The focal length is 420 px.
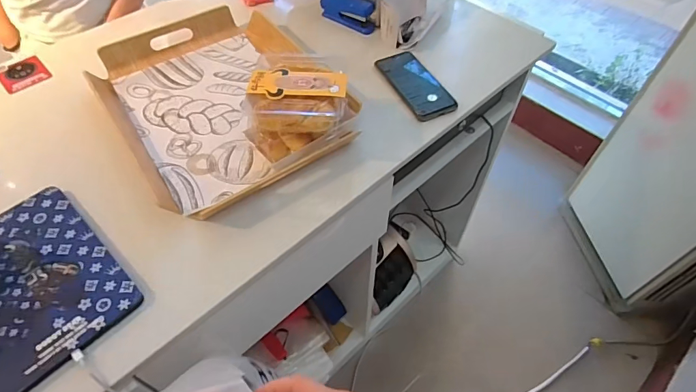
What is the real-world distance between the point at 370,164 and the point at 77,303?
1.358ft

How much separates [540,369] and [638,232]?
0.508m

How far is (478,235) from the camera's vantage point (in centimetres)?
139.8

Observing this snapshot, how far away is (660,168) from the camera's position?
1.155 m

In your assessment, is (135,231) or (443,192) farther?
(443,192)

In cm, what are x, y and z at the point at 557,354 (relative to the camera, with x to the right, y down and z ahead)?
(65.9, 49.8, 130.8)

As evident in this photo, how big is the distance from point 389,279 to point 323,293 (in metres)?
0.233

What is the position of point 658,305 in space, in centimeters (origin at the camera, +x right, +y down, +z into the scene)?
(92.9, 32.7, 124.6)

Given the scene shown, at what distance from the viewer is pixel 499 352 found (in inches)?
52.70

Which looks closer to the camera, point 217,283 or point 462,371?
point 217,283

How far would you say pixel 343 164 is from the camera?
63.0 centimetres

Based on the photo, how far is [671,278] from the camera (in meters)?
1.166

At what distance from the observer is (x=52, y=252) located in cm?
52.3

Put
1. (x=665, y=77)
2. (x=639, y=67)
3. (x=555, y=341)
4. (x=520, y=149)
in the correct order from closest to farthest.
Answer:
(x=665, y=77), (x=555, y=341), (x=520, y=149), (x=639, y=67)

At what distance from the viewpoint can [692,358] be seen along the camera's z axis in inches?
43.36

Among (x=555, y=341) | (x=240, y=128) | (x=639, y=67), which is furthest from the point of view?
(x=639, y=67)

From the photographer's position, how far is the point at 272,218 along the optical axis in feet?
1.907

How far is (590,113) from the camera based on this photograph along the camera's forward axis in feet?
5.547

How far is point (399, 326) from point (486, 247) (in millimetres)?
416

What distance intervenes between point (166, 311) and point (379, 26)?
63.9 cm

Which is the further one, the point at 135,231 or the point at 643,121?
the point at 643,121

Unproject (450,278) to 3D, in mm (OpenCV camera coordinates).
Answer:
(349, 283, 1424)
